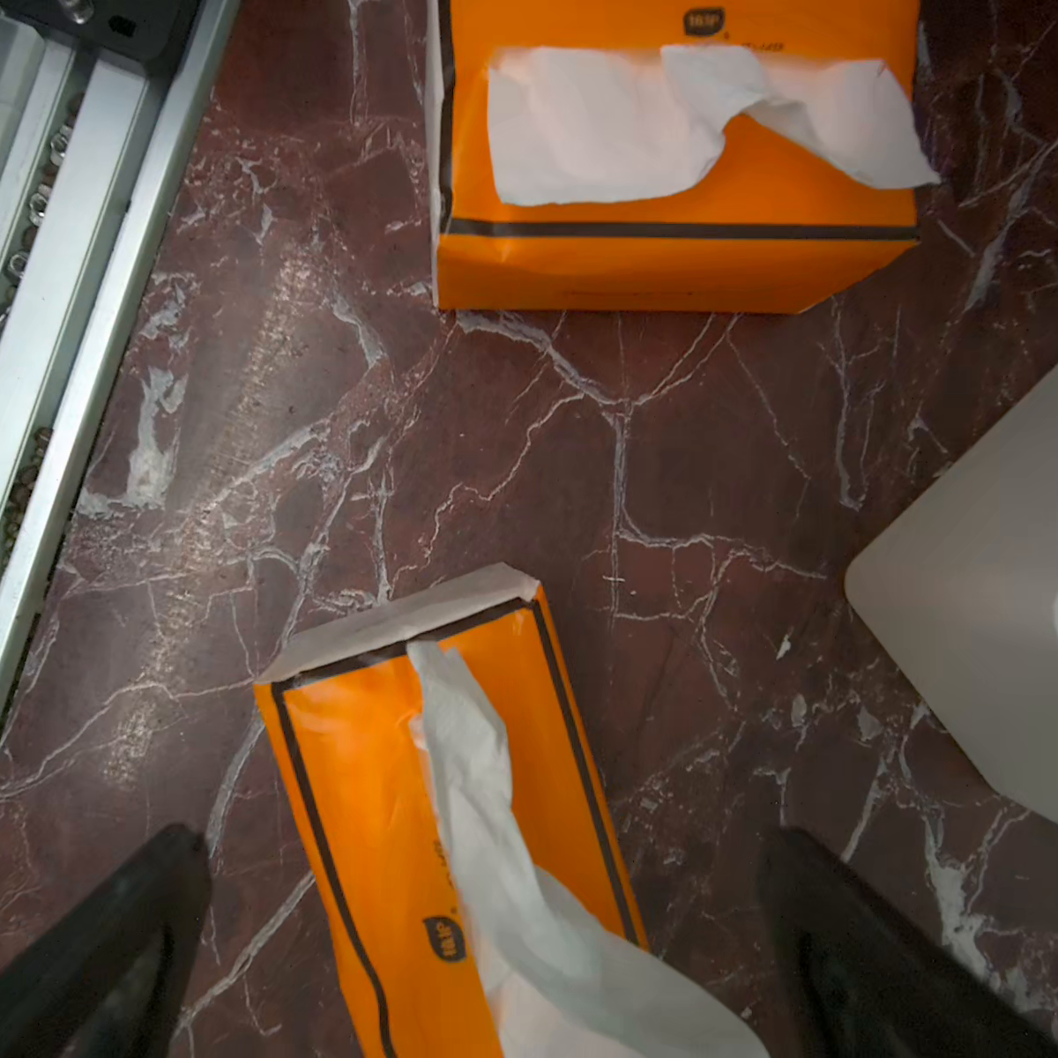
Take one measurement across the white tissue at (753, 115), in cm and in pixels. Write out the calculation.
Real span ≈ 12.4 cm
Edge pixels: (488, 129), (910, 108)
Span in the image = sqrt((910 - 488)^2 + (129 - 108)^2) = 423 px
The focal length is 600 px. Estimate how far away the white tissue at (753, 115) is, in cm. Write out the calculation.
Depth = focal length * real span / span in the image = 600 * 12.4 / 423 = 17.6 cm
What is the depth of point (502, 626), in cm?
17.3
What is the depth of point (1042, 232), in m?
0.267
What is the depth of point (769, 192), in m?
0.180
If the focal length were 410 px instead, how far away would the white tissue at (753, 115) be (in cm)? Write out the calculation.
Depth = focal length * real span / span in the image = 410 * 12.4 / 423 = 12.0 cm
